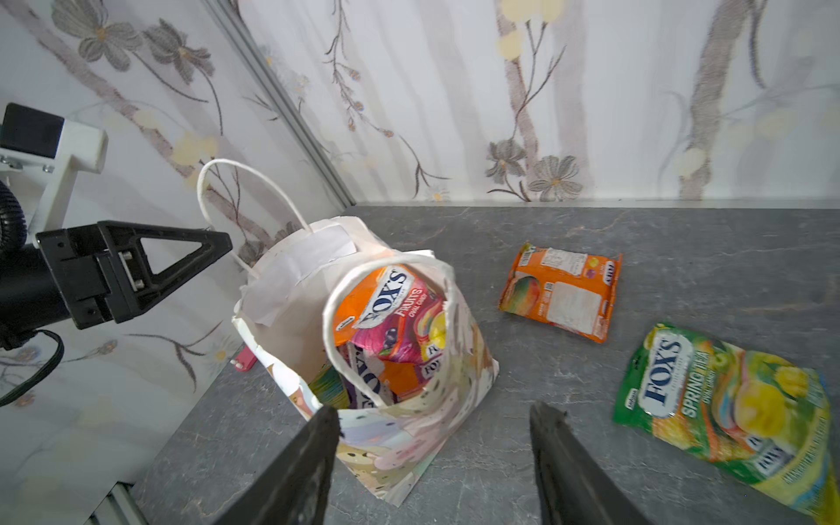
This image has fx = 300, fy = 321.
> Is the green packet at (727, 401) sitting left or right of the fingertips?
Right
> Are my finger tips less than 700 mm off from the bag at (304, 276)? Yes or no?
Yes
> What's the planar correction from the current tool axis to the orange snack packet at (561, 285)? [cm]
19.7 cm right; 15.1 cm down
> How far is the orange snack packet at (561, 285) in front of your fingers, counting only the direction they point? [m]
0.308 m
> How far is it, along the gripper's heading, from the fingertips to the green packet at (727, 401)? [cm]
13.3 cm
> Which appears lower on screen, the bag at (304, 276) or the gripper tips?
The gripper tips
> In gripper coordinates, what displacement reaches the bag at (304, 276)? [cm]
15.0 cm left; 9.9 cm down; 25.0 cm forward
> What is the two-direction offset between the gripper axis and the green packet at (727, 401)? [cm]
29.2 cm right; 16.6 cm down
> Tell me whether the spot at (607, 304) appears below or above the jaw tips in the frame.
Above
